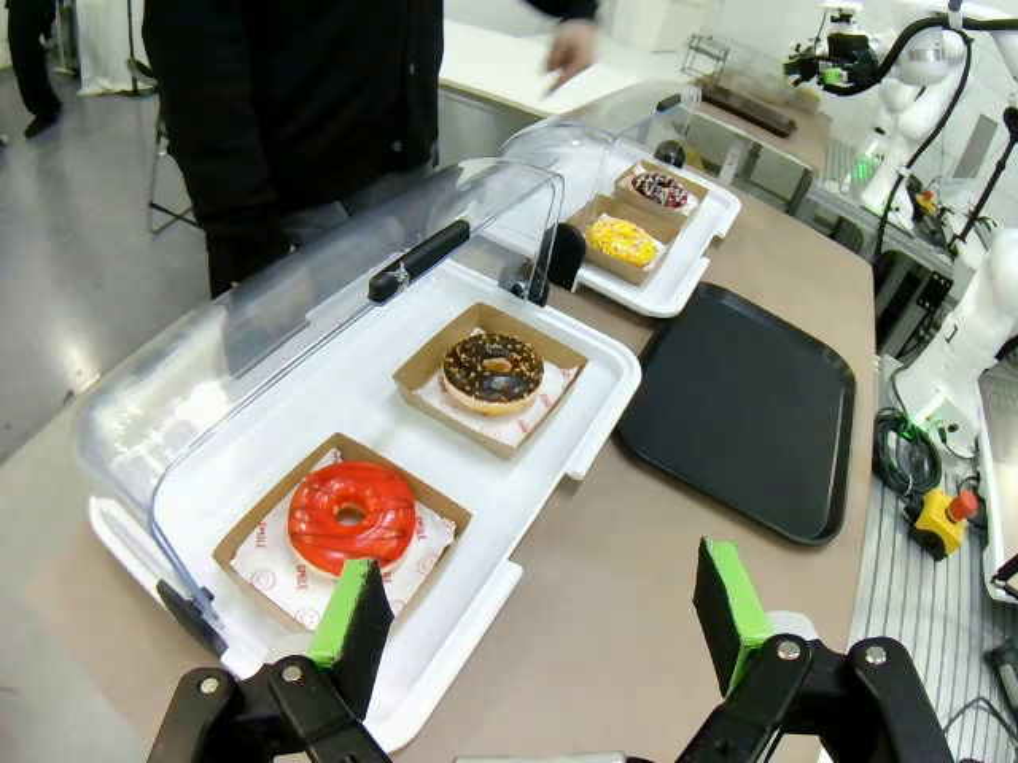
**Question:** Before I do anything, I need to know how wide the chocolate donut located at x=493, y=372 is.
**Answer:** 9.3 cm

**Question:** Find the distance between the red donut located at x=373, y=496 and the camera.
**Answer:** 40.0 cm

